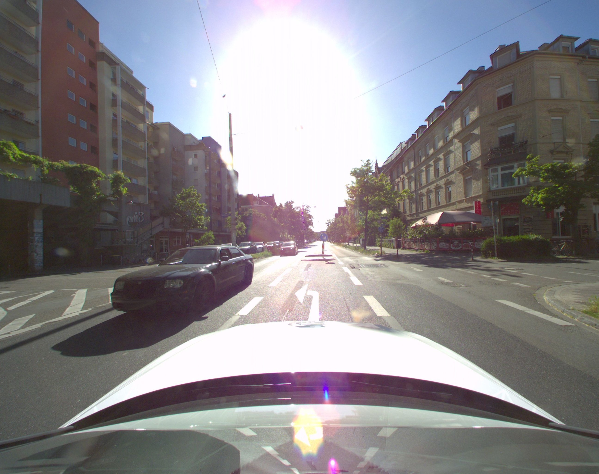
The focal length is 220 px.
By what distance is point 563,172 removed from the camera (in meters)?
14.7

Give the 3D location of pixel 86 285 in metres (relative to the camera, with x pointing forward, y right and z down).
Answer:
(9.97, -9.65, 2.16)

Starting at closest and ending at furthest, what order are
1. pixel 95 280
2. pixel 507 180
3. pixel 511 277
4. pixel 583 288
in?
pixel 583 288 < pixel 511 277 < pixel 95 280 < pixel 507 180

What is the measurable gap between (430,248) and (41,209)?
101ft

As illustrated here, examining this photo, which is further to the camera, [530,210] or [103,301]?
[530,210]

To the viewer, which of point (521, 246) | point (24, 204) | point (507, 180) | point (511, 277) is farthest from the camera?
point (507, 180)

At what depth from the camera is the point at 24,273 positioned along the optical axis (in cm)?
1666

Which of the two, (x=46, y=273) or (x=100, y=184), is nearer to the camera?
(x=46, y=273)

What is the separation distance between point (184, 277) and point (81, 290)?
7.04 metres

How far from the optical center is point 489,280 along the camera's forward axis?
24.7ft

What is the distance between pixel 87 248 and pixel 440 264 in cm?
2710

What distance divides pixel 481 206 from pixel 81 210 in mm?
35510

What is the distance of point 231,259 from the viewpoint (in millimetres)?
6754

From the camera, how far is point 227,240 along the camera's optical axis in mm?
56366

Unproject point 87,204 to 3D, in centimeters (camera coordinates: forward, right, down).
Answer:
(1937, -1871, -268)

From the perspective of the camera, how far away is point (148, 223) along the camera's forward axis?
82.2 ft

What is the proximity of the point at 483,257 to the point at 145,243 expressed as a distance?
1204 inches

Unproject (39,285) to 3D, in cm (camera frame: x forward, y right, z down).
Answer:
(1043, -1230, 230)

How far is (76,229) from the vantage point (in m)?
22.0

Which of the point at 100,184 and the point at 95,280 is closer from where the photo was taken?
the point at 95,280

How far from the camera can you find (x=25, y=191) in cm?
1510

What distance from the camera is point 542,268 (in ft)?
31.2

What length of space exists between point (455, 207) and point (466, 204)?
2158 millimetres
